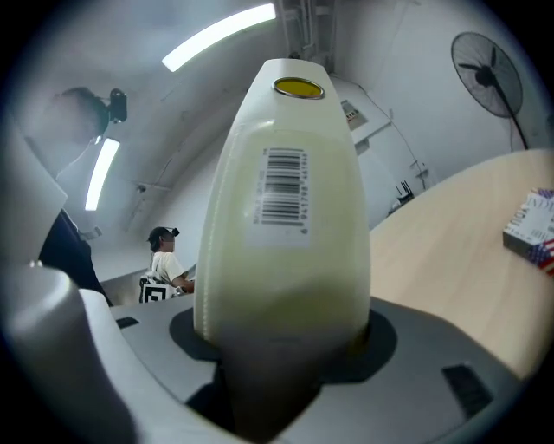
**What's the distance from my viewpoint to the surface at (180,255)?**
2.2 m

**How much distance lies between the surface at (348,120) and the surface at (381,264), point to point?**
2.2 m

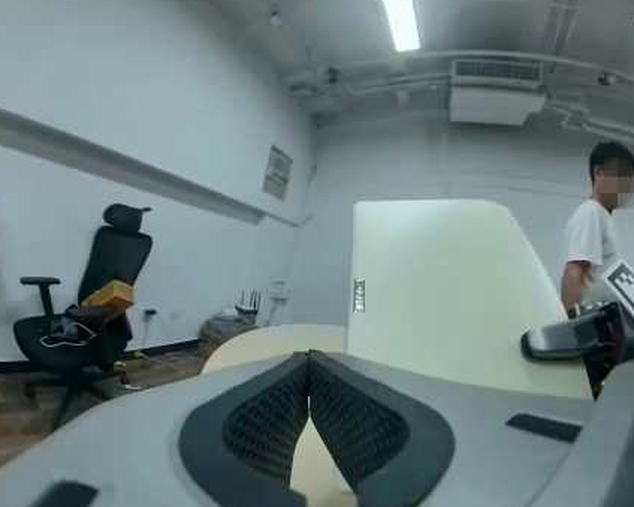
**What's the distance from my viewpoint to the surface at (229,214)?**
2.0 m

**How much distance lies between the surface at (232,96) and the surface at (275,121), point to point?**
0.6 m

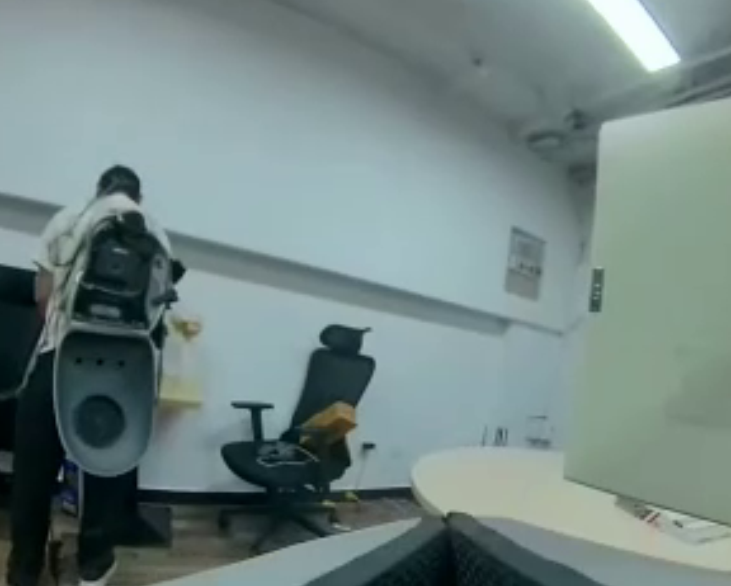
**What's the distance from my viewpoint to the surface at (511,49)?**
2.2 m

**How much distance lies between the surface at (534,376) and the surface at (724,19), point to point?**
3.0 m

